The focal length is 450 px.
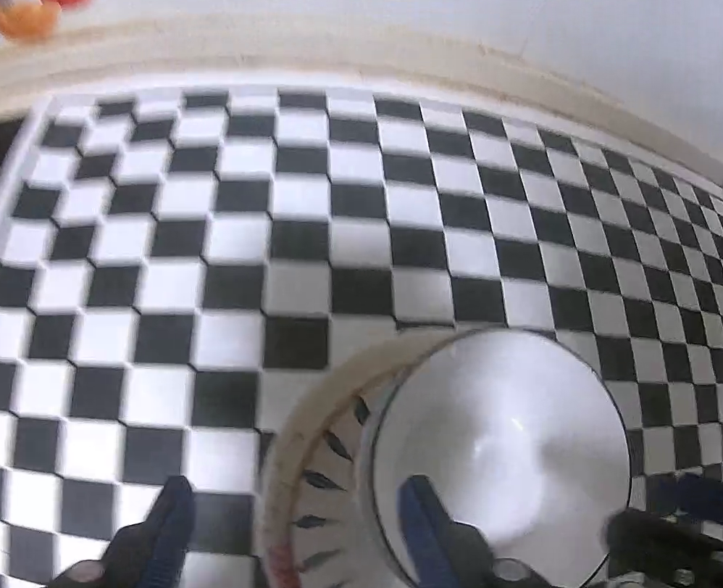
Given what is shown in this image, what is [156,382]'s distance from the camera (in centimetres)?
24.5

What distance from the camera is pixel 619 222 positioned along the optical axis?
0.382 m

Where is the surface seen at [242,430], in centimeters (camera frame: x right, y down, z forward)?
(-6.9, 7.9, 24.4)

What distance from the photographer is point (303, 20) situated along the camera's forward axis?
363 millimetres

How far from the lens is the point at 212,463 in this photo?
233mm

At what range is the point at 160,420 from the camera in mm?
236

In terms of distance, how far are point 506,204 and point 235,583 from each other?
34.0 cm

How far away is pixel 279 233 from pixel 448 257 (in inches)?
4.79

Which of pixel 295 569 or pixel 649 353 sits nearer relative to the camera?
pixel 295 569

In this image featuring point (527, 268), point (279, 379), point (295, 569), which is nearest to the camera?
point (295, 569)

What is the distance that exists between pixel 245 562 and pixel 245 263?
0.190 m

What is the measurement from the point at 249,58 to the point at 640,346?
0.439 metres

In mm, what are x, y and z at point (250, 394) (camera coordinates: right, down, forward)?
(-66, 59, 253)

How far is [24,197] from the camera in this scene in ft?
0.911

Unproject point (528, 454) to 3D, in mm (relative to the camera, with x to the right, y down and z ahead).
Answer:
(65, 57, 151)

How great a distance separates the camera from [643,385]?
1.034ft

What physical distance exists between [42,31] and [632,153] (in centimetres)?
65.6

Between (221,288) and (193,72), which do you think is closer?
(221,288)

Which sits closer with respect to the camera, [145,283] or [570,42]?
[145,283]

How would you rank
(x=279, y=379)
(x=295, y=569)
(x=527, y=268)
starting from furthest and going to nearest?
(x=527, y=268) > (x=279, y=379) > (x=295, y=569)

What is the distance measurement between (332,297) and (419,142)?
0.166 metres

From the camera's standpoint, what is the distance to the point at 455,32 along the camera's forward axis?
0.379 m

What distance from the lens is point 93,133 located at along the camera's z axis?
31.5cm
